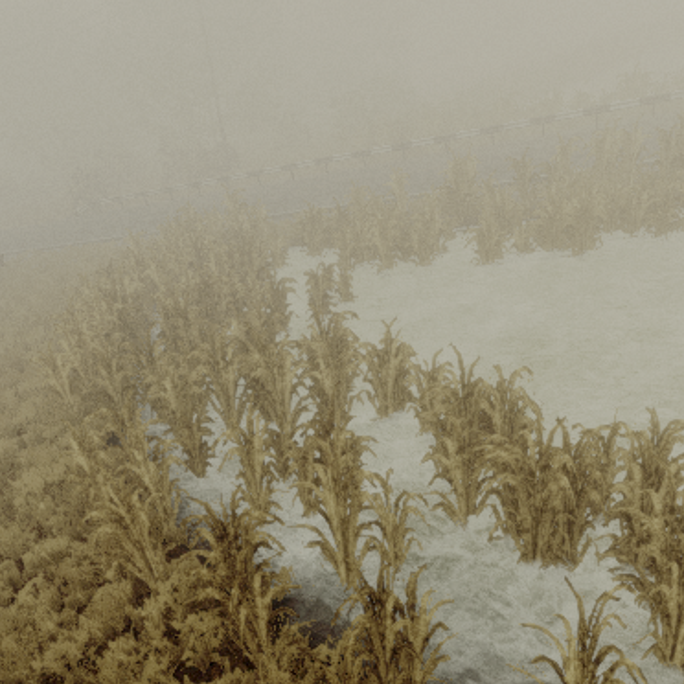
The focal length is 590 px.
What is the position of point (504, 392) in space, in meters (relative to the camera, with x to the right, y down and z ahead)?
(1.95, 0.67, 7.56)

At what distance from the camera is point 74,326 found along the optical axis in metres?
12.8

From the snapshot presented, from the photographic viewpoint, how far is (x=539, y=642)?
19.0ft

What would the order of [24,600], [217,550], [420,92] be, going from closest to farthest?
[217,550]
[24,600]
[420,92]

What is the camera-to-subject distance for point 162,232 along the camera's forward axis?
20382 millimetres

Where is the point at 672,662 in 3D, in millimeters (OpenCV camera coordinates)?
(2823, 2807, 5256)

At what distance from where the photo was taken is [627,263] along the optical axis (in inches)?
601

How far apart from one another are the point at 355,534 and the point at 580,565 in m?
2.61

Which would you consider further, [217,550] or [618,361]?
[618,361]

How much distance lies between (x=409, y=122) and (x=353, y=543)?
3197 cm

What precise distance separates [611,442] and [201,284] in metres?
9.95

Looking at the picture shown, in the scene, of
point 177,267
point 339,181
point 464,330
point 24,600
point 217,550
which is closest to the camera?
point 217,550

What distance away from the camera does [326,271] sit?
15761 millimetres

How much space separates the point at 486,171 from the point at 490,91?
63.6 ft

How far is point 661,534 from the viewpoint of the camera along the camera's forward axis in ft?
16.8

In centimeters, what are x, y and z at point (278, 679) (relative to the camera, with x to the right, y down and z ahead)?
(-57, 300, 491)

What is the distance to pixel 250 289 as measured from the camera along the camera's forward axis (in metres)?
14.3

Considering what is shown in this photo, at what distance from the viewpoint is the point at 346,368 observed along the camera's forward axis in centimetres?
944

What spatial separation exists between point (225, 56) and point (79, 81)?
14.6 meters

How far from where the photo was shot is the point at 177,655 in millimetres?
5747

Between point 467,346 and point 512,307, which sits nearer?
point 467,346

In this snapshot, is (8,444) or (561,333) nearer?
(8,444)
